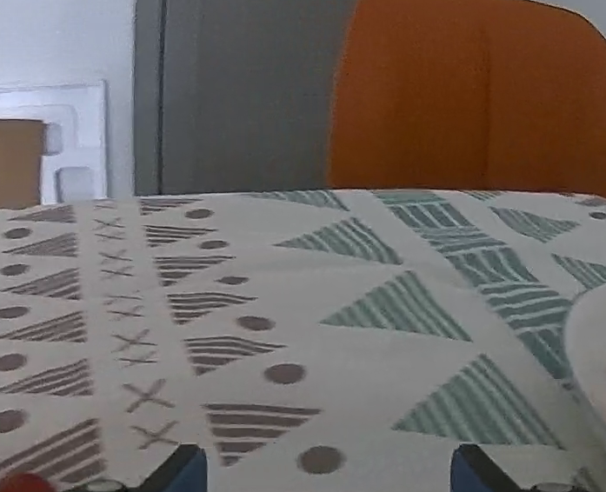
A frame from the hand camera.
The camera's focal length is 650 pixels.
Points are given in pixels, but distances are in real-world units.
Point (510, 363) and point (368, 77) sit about 44 centimeters from each other.
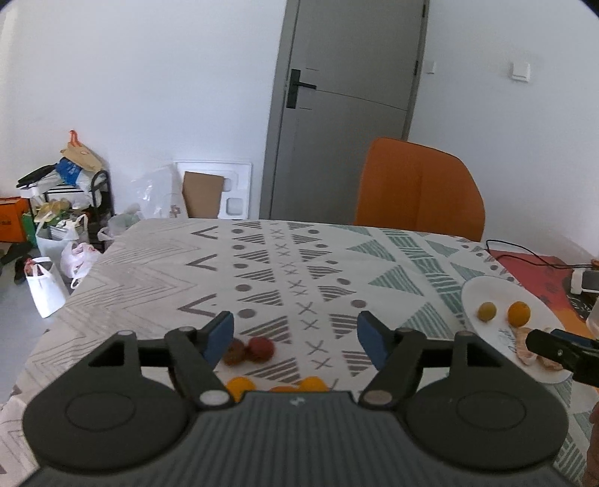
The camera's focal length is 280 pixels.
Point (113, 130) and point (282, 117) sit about 103 centimeters from each other.
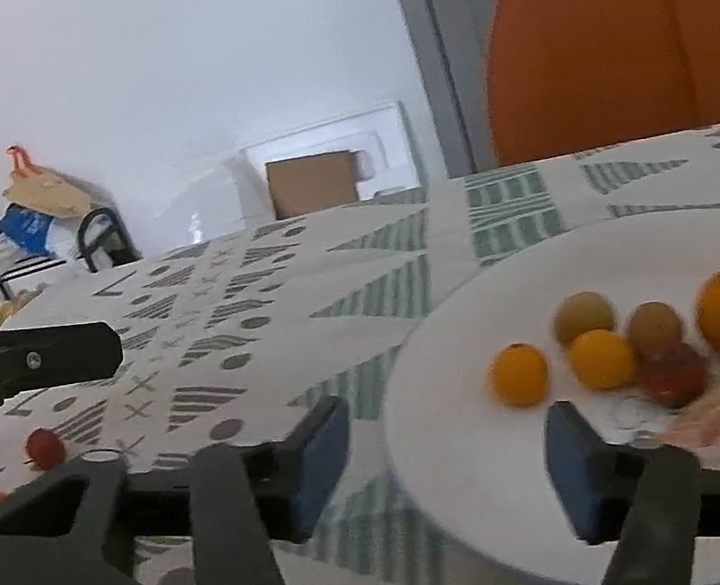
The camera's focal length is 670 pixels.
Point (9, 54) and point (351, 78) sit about 108 centimeters from each other.
